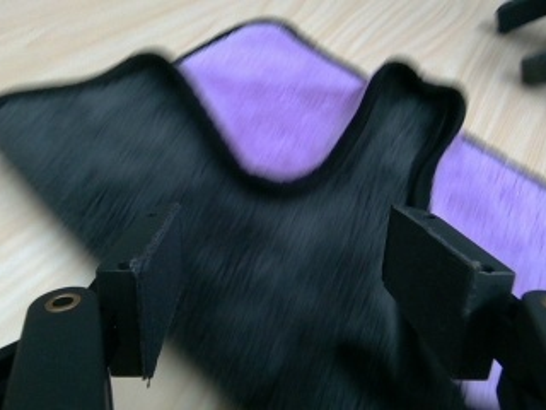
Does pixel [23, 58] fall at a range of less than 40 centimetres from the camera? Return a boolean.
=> true
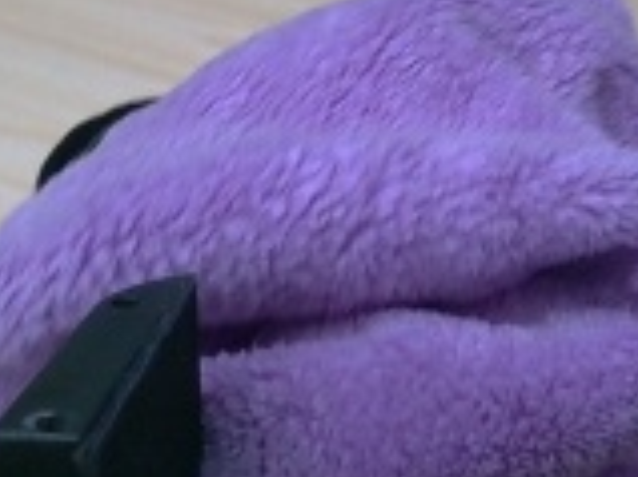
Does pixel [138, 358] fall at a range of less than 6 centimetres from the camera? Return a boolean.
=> false
